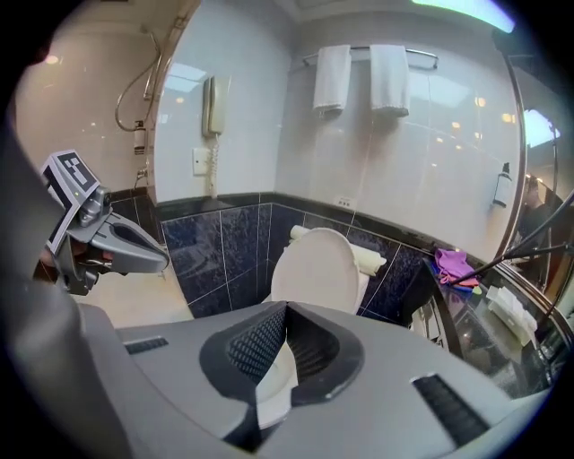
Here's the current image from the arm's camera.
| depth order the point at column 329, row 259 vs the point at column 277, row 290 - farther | point at column 277, row 290 |
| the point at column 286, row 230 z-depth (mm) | 794 |
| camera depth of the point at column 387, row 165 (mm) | 424 |
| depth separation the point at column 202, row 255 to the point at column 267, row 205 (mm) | 252 |
